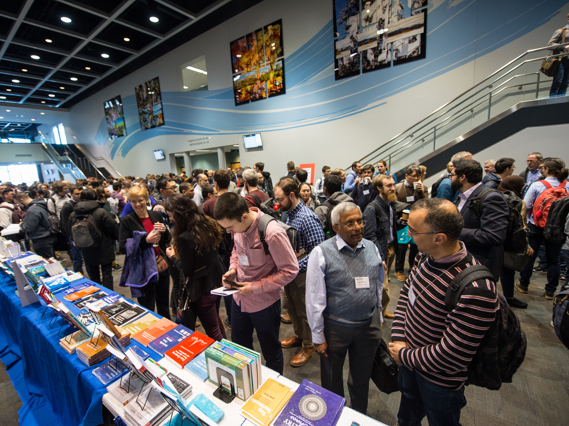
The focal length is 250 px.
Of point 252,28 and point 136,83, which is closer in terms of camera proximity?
point 252,28

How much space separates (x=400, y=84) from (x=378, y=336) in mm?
6832

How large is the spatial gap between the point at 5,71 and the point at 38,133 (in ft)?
60.8

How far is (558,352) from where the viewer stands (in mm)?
2391

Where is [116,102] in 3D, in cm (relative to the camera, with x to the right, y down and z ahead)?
(-980, -648, 1405)

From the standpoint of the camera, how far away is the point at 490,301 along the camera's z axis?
101 cm

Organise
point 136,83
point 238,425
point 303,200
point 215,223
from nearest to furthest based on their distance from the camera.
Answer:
point 238,425
point 215,223
point 303,200
point 136,83

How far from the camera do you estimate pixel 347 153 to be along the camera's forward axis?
7581mm

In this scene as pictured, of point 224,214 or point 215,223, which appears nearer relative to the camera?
point 224,214

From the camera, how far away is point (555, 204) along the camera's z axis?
288 centimetres

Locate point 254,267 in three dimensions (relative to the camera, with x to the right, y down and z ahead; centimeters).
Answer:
(-21, 38, 170)

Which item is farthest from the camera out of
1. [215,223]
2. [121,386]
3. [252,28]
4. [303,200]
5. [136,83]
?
[136,83]

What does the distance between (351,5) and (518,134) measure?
5.17m

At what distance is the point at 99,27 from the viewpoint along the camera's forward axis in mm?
8795

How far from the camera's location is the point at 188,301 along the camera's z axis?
199cm

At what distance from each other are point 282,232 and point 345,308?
582 millimetres

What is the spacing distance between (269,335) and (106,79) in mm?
18664

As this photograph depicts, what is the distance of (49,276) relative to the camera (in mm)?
2552

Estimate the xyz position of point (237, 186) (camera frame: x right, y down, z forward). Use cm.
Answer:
(-124, -70, 646)

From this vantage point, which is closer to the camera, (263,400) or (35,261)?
(263,400)

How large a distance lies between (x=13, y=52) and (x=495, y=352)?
17.5 meters

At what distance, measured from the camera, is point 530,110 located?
15.3 feet

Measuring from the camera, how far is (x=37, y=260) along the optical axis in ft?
9.03
